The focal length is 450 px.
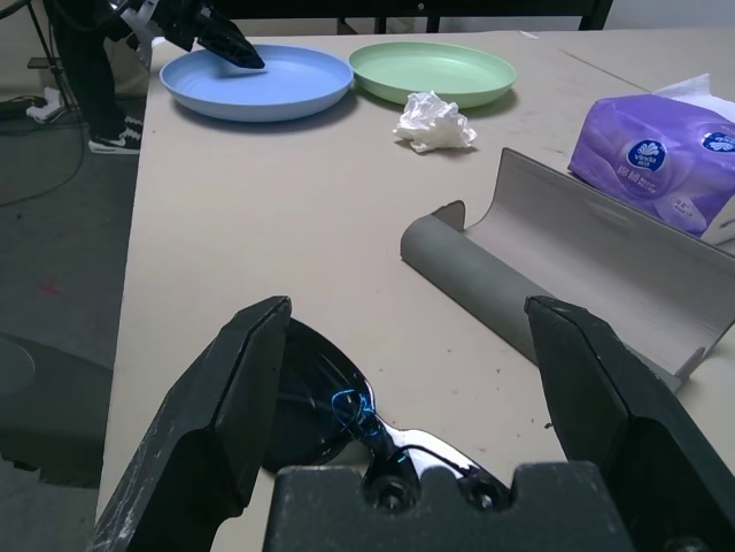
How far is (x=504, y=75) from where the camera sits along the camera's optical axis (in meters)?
0.52

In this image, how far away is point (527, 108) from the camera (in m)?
0.50

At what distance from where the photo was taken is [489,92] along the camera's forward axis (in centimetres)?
45.1

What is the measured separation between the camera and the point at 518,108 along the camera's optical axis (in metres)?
0.49

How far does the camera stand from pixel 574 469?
62mm

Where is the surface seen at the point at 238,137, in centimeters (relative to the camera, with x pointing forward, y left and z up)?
(39.2, 10.8, 12.0)

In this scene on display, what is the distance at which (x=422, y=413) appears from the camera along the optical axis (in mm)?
197

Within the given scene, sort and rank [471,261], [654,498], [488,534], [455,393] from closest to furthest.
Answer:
[488,534] → [654,498] → [455,393] → [471,261]

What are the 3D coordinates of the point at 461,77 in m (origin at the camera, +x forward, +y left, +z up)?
(0.542, -0.117, 0.238)

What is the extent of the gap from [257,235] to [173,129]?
0.18 meters

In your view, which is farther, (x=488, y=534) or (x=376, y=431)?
(x=376, y=431)

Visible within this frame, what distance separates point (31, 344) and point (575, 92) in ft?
2.06

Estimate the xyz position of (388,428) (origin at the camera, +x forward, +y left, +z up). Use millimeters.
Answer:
(182, -10, -61)

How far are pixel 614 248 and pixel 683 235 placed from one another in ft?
0.12

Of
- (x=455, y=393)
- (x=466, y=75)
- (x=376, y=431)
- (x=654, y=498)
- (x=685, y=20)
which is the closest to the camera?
(x=654, y=498)

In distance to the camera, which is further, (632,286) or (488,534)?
(632,286)

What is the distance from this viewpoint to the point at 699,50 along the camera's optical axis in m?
0.77

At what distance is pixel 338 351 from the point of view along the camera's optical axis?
0.20 m

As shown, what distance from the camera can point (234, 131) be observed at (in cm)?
39.9

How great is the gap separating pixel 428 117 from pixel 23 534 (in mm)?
1042

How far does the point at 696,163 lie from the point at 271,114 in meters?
0.32

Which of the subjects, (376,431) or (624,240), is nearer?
(376,431)

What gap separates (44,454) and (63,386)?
2.18 inches
